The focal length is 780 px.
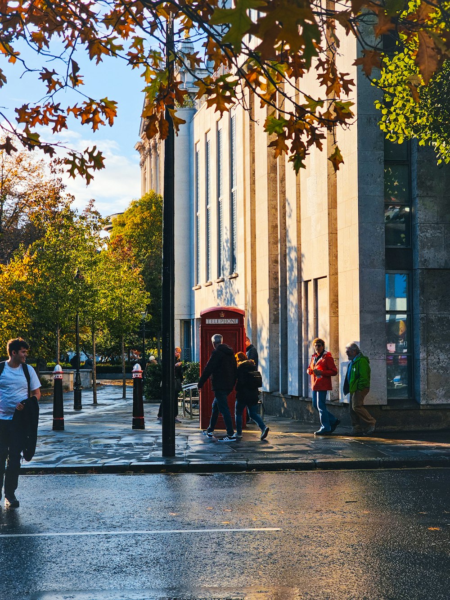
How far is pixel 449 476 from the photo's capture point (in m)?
10.5

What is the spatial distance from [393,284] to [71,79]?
34.9 ft

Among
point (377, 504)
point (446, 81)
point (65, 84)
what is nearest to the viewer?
point (65, 84)

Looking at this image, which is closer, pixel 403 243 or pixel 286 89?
pixel 403 243

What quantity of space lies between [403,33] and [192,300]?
33.8 metres

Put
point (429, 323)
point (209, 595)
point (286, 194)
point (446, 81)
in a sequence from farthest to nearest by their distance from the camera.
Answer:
point (286, 194)
point (429, 323)
point (446, 81)
point (209, 595)

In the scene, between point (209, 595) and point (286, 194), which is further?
point (286, 194)

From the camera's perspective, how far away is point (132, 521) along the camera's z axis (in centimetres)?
791

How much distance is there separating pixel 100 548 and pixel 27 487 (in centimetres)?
372

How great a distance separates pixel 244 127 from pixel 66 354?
88.1 feet

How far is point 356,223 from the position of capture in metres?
15.6

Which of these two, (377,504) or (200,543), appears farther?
(377,504)

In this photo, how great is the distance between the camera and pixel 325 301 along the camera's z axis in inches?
696

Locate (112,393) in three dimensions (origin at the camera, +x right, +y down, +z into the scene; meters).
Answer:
(-5.67, 4.70, 39.38)

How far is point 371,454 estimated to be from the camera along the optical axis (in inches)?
480

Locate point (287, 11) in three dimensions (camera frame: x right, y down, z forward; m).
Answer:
(0.28, -1.28, 3.47)

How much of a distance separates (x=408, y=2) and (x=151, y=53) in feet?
22.4

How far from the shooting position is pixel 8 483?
899 centimetres

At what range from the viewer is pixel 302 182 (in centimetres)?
1939

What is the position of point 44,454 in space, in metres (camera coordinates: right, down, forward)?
(-2.98, 2.55, 12.96)

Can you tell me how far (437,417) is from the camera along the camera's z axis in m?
15.7

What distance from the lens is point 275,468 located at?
1149cm

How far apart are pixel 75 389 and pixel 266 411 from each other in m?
7.86
